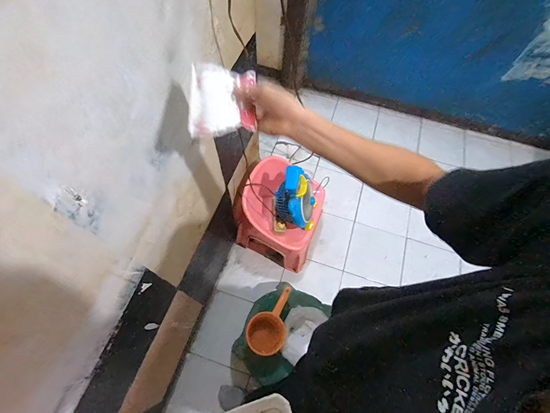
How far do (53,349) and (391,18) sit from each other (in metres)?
1.898

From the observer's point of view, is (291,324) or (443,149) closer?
(291,324)

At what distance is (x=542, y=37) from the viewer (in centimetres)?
132.9

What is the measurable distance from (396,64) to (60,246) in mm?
1939

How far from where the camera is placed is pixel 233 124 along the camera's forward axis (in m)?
0.452

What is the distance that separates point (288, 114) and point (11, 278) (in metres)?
0.426

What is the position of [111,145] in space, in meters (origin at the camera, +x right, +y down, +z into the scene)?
(-0.252, -0.094, 0.428)

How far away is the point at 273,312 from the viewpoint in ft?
3.367

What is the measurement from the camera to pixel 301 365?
58.6 centimetres

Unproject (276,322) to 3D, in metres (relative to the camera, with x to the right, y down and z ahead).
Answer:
(0.007, 0.424, 1.021)

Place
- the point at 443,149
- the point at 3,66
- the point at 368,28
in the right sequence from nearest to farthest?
the point at 3,66
the point at 368,28
the point at 443,149

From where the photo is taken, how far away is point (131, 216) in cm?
53.6

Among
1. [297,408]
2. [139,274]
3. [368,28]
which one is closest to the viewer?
[297,408]

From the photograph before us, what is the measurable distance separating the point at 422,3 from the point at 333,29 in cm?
44.4

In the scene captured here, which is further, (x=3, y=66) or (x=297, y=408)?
(x=297, y=408)

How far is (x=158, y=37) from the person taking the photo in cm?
45.4

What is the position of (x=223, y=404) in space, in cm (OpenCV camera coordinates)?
(-21.2, 81.9, 115.7)

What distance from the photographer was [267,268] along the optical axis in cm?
141.9

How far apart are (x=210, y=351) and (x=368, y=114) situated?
174.5 centimetres

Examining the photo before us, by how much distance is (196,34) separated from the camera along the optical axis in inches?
21.91

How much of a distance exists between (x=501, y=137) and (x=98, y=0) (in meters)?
2.287

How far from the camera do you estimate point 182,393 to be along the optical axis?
1.127m

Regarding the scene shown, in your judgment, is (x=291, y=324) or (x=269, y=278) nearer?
(x=291, y=324)
